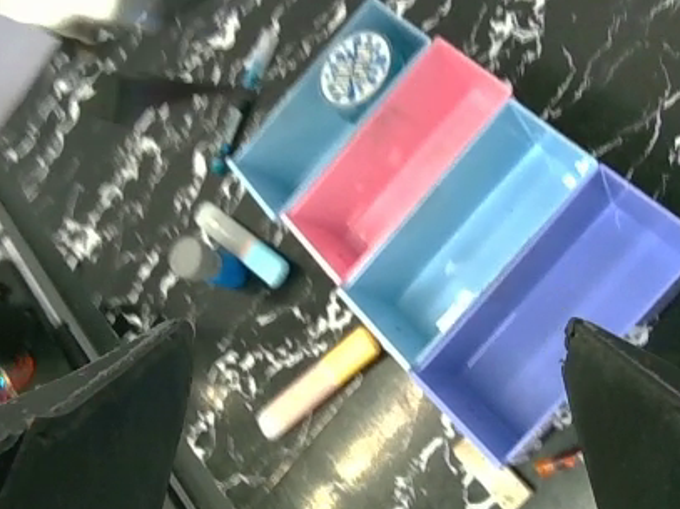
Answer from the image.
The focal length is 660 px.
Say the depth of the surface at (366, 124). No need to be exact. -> approx. 46 cm
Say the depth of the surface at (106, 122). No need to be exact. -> approx. 72 cm
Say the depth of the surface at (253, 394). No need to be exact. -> approx. 54 cm
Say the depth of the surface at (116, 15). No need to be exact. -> approx. 23 cm
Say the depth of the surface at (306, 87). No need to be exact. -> approx. 50 cm
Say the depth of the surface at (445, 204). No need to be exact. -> approx. 44 cm
